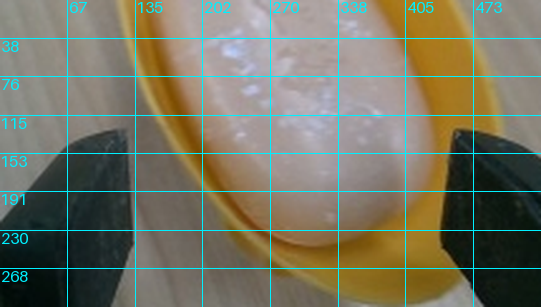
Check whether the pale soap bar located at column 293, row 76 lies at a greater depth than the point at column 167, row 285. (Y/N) N
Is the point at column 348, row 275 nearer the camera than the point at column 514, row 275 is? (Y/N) N
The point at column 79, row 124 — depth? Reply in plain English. Estimated at 17.2 centimetres.
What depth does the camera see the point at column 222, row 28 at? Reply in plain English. About 12.7 centimetres.
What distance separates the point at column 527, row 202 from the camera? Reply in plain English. It's roughly 7.5 centimetres from the lens.
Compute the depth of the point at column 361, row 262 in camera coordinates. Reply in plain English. It's 12.5 centimetres away.
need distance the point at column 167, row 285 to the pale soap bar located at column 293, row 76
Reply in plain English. Approximately 7.4 centimetres.
